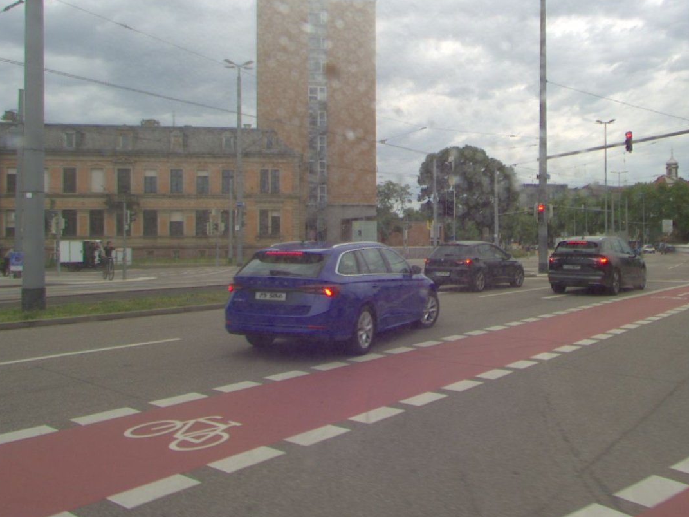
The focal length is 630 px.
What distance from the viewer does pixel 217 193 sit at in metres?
68.0

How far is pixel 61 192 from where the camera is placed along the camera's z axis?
6696 centimetres

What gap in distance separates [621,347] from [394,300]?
11.0 feet

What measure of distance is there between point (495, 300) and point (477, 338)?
593 centimetres

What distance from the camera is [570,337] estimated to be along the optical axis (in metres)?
9.83

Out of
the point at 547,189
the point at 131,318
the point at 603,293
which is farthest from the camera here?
the point at 547,189

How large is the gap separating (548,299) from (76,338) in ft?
36.8

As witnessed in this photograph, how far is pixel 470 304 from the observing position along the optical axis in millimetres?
14753

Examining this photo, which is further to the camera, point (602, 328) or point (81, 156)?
point (81, 156)

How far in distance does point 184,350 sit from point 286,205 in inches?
2346

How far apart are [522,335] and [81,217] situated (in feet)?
212

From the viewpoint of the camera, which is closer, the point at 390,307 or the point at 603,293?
the point at 390,307

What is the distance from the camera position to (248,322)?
7.92 meters

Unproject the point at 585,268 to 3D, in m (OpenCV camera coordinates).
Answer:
(6.54, 0.28, 16.61)

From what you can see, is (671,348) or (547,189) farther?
(547,189)

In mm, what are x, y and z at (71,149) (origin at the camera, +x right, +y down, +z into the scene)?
(-27367, -10613, 66412)

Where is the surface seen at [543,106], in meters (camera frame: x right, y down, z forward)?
(9.50, -6.94, 29.09)

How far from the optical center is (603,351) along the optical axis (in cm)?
850

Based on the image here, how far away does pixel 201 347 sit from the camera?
8.97 metres

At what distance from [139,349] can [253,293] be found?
2.07 m

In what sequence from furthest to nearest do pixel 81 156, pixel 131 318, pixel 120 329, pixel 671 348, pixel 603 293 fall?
pixel 81 156, pixel 603 293, pixel 131 318, pixel 120 329, pixel 671 348

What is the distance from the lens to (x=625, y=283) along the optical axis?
17.6 metres

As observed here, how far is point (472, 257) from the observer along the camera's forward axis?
17725mm
